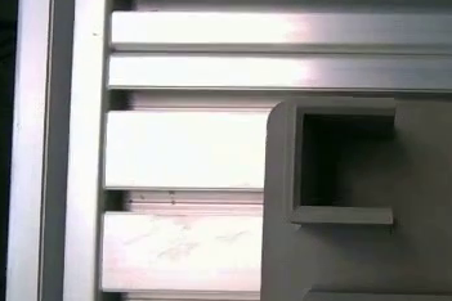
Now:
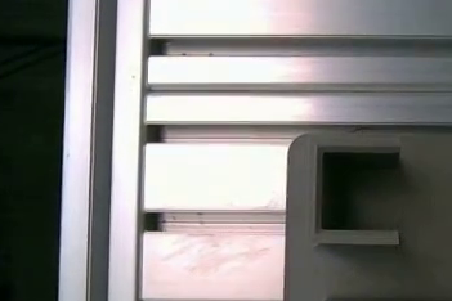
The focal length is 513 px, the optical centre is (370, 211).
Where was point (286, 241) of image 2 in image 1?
[263, 221]
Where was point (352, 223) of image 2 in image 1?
[340, 202]
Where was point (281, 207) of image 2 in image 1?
[261, 185]
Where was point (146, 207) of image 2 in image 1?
[107, 184]
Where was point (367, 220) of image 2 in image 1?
[359, 200]
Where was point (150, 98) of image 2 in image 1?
[113, 59]
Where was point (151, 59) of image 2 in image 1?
[115, 15]
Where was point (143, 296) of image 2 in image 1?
[103, 286]
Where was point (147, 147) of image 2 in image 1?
[110, 114]
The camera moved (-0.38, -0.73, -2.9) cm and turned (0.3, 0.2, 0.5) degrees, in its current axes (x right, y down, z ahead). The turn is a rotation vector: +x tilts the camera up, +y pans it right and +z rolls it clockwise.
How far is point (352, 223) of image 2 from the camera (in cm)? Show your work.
Same point in image 1: (340, 202)
Lens distortion: small
Corrected for the turn = (340, 202) rotated by (-0.3, -0.2, -0.5) degrees = (338, 205)
Disparity in y = 205 - 223 = -18 px
Pixels from centre = 205 - 211 = -6 px
Depth = (focal length · move down - pixels from centre · move ahead) / disparity = (513 · (-0.73) - (-6) · (-2.9)) / (-18) = (-374.49 - 17.4) / (-18) = -391.89 / (-18) = 21.8 cm
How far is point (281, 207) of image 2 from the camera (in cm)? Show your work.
Same point in image 1: (261, 185)
Lens distortion: small
Corrected for the turn = (261, 185) rotated by (-0.3, -0.2, -0.5) degrees = (259, 189)
Disparity in x = 259 - 281 = -22 px
Pixels from centre = 259 - 370 = -111 px
Depth = (focal length · move right - pixels from centre · move ahead) / disparity = (513 · (-0.38) - (-111) · (-2.9)) / (-22) = (-194.94 - 321.9) / (-22) = -516.84 / (-22) = 23.5 cm
